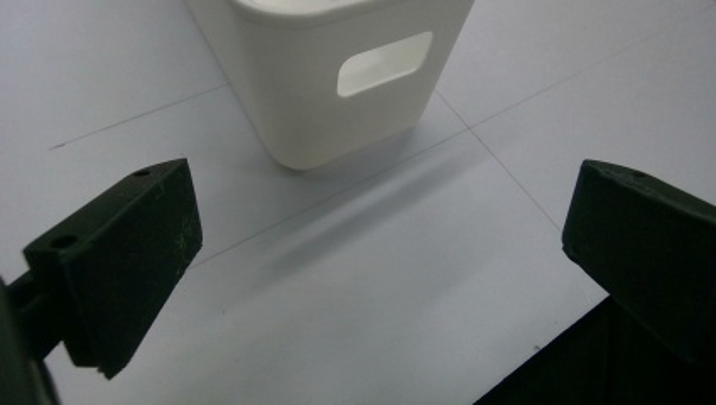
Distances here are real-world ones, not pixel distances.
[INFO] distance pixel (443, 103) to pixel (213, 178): 13.6 cm.
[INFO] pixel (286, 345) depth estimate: 14.9 cm.
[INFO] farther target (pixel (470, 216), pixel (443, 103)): Pixel (443, 103).
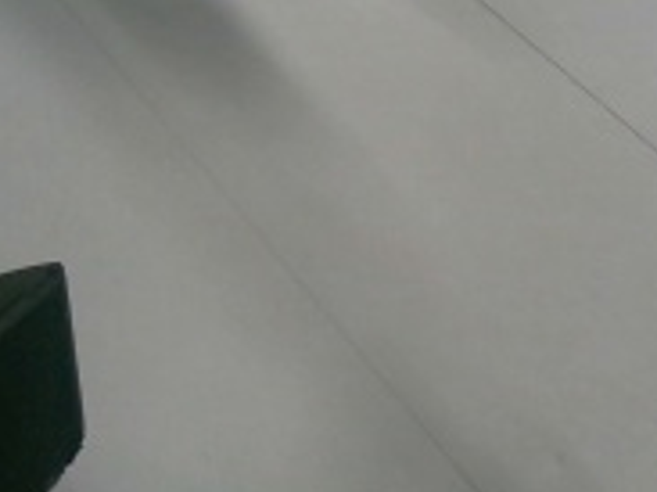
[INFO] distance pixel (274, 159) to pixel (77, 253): 5.5 cm.
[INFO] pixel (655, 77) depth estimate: 20.6 cm.
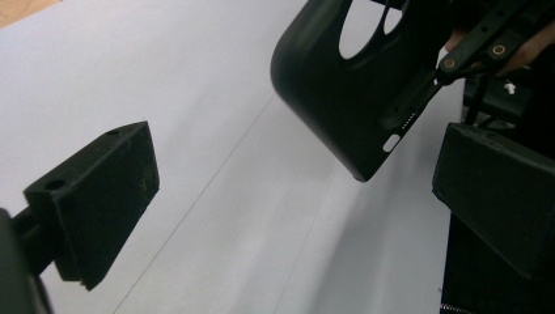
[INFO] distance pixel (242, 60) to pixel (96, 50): 16.3 cm.
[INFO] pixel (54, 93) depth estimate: 27.3 cm.
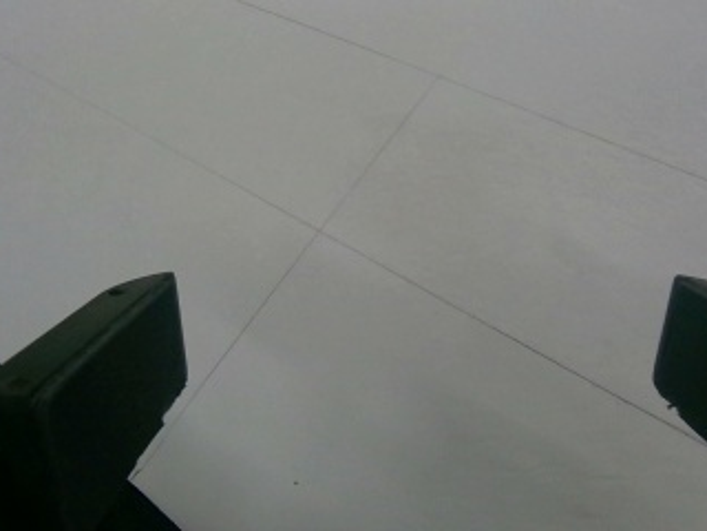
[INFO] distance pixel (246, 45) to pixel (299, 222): 11.1 cm.
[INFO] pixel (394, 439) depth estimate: 15.6 cm.
